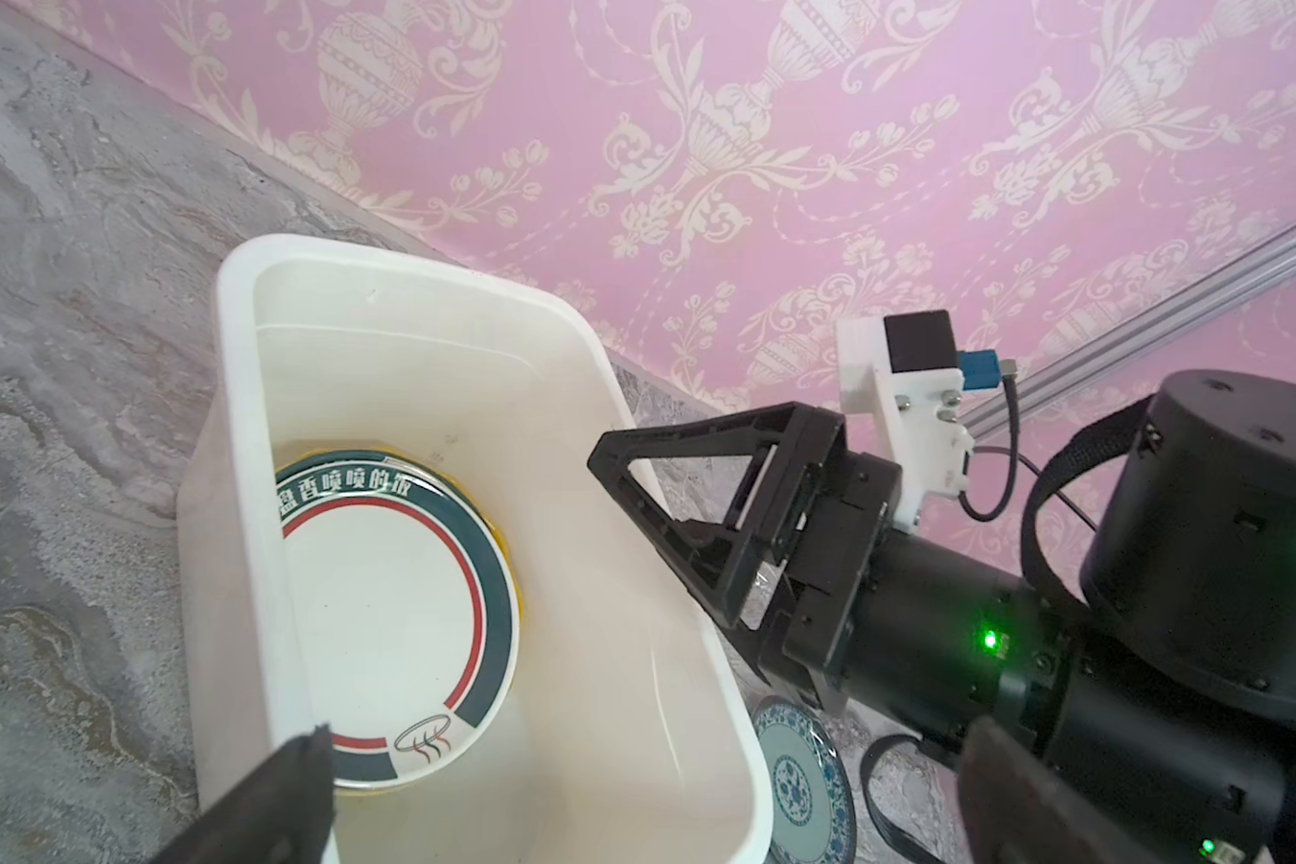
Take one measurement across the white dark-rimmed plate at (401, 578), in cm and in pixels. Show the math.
Physical size ≈ 18.5 cm
Opposite edges: (374, 450), (438, 768)
Size in the image = √((438 − 374)² + (768 − 450)²) = 324 px
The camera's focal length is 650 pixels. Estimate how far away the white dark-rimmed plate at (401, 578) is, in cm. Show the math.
Depth = focal length × physical size / size in the image = 650 × 18.5 / 324 = 37.1 cm
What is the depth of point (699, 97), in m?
0.593
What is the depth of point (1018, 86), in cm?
60.8
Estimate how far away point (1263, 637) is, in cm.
14.3
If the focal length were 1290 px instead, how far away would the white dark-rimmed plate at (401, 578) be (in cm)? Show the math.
Depth = focal length × physical size / size in the image = 1290 × 18.5 / 324 = 73.7 cm
